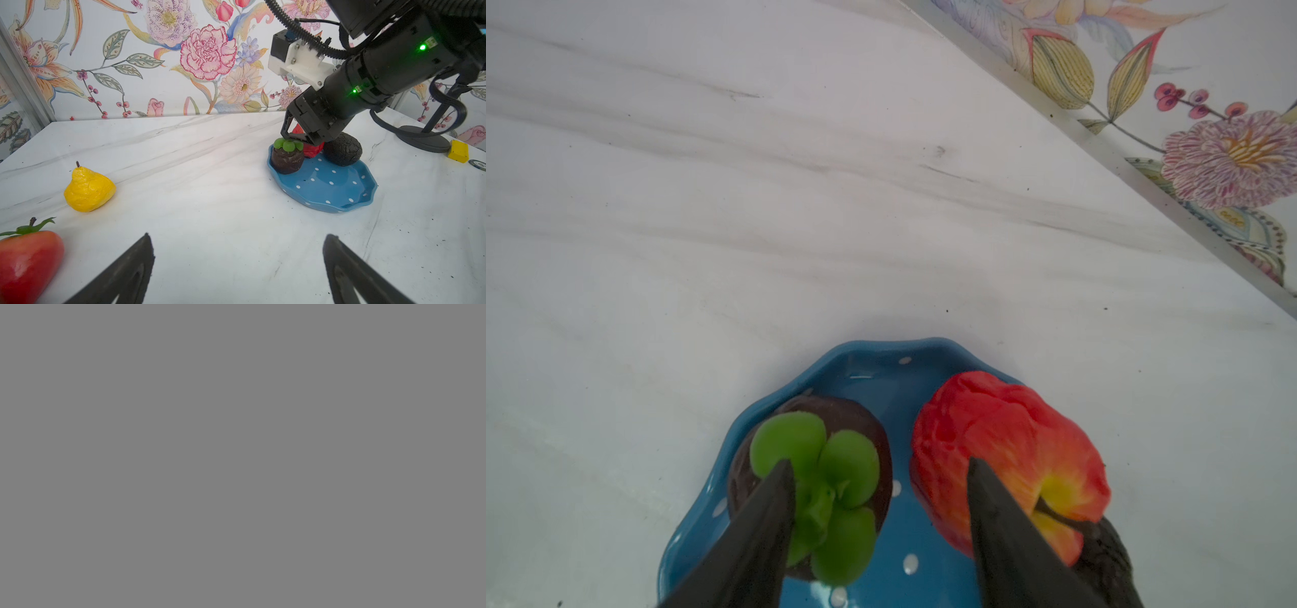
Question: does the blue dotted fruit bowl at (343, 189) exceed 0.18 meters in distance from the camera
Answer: Yes

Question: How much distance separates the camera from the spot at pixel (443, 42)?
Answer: 0.122 meters

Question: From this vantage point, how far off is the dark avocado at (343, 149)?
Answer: 0.332 meters

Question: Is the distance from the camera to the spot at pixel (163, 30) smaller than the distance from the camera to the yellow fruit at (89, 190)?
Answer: No

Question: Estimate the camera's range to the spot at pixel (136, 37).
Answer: 0.414 meters

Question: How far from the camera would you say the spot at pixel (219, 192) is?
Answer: 0.298 meters

